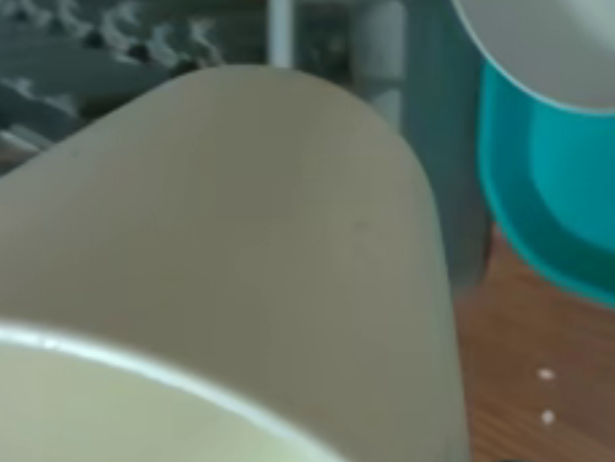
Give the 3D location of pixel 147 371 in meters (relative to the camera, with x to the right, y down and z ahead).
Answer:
(-0.012, 0.011, 0.070)

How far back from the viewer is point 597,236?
31.9cm

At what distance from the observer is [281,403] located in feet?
0.233

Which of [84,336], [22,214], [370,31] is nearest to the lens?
[84,336]

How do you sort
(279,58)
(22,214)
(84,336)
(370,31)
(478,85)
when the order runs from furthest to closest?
(478,85)
(370,31)
(279,58)
(22,214)
(84,336)

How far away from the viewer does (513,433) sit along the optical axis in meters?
0.380

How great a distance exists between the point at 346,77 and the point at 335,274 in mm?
220

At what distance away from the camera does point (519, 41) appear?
0.285 m

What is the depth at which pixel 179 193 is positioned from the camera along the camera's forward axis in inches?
3.85

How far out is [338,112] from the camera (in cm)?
13.5

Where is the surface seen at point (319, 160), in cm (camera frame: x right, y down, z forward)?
(0.2, -0.9, 11.7)

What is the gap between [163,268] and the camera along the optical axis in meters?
0.083

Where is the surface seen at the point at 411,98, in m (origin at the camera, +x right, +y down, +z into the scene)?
(0.038, -0.048, 0.316)

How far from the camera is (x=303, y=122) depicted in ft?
0.414

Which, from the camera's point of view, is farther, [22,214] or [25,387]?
[25,387]

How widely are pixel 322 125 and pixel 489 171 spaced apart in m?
0.218

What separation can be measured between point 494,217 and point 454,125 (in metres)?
0.052

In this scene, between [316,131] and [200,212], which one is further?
[316,131]

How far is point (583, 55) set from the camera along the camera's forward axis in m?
0.285

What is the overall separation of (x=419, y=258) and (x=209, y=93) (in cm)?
4.0

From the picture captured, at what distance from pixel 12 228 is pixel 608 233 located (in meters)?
0.266

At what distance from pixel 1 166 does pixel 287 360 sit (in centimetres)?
47.2

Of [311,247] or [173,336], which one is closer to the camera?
[173,336]
